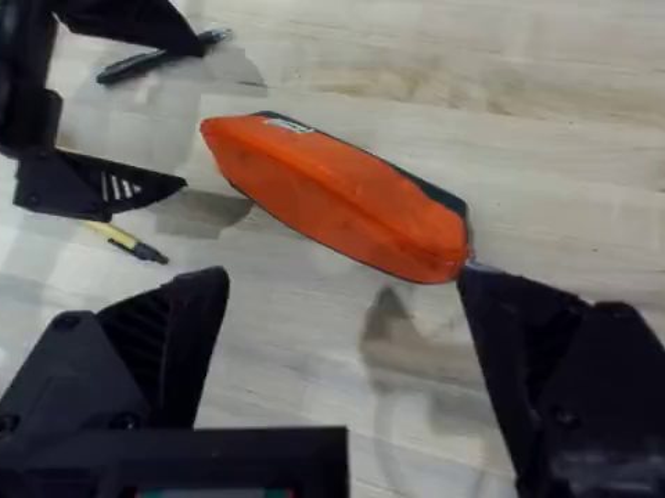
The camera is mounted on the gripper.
### What's the z-distance of the surface at 403,111 from the camera in centimetres? No need to be exact. Format: JSON
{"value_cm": 44}

### dist the surface at 575,224 to the surface at 419,423 in centimetres? No need to be exact. Format: JSON
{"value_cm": 20}

### If you stretched a string from the surface at 496,89 straight to the surface at 541,241, how long would it be in centimetres? No need to be exact. Format: JSON
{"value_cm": 13}

### distance the surface at 403,111 and the surface at 320,327
(Unit: centimetres) No need to be exact. Format: JSON
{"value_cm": 20}

### does the surface at 496,89 sit further than 33 centimetres away from the lens
Format: JSON
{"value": true}

### Can you see whether the surface at 117,79 or the surface at 541,241 is farther from the camera? Format: JSON
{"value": "surface at 117,79"}

